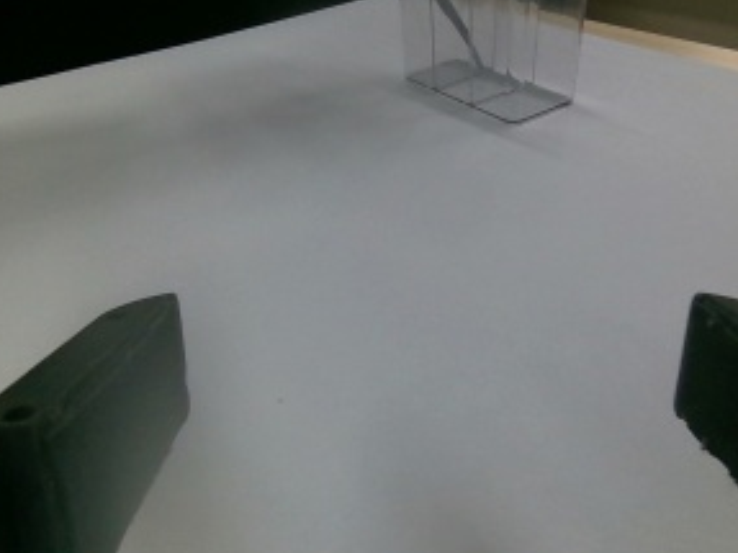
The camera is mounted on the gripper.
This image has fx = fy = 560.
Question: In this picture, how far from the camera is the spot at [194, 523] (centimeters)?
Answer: 16.8 cm.

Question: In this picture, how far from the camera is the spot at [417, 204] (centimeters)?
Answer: 29.4 cm.

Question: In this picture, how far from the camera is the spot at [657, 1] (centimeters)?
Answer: 135.9 cm.

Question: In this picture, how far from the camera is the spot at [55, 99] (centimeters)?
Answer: 49.8 cm.

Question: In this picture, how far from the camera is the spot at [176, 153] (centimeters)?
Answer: 37.6 cm.

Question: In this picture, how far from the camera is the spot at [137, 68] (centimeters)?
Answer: 53.8 cm.

